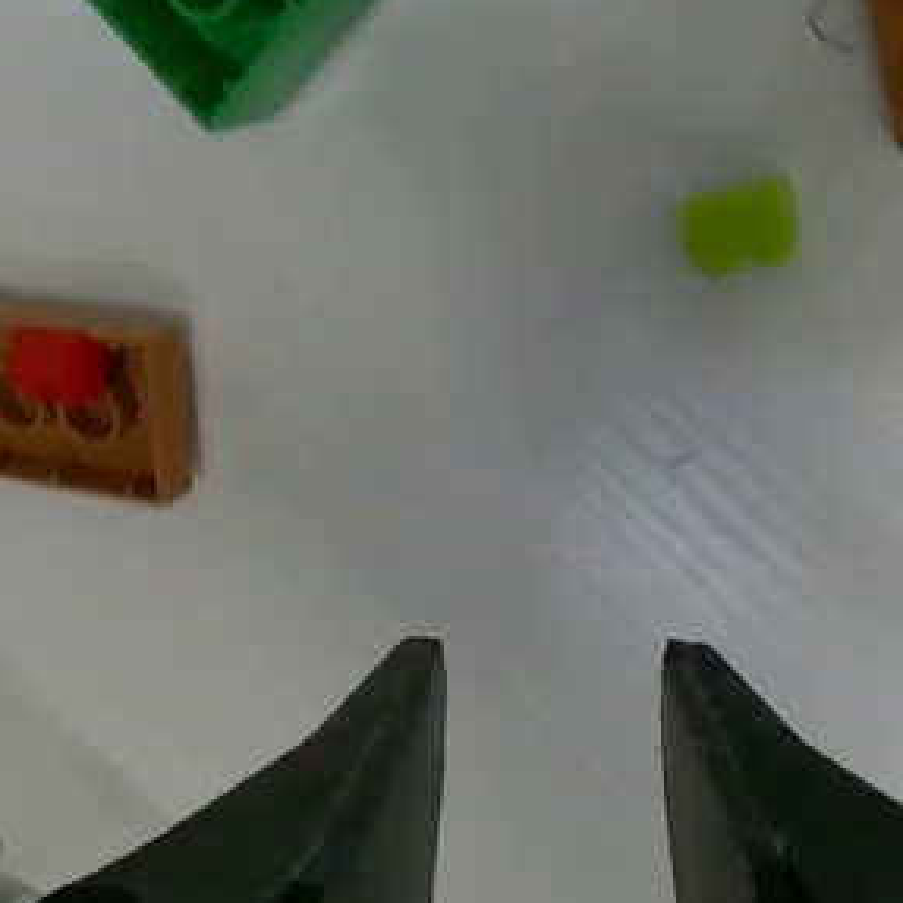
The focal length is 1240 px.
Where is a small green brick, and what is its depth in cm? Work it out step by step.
Pixel: (744, 224)
Edge pixels: (685, 239), (793, 218)
Apparent size = sqrt((793 - 685)^2 + (239 - 218)^2) = 110 px
True size: about 1.6 cm
Depth = focal length * true size / apparent size = 1240 * 1.6 / 110 = 18.0 cm
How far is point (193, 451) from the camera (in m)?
0.231
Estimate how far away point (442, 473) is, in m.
0.217
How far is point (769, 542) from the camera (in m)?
0.204
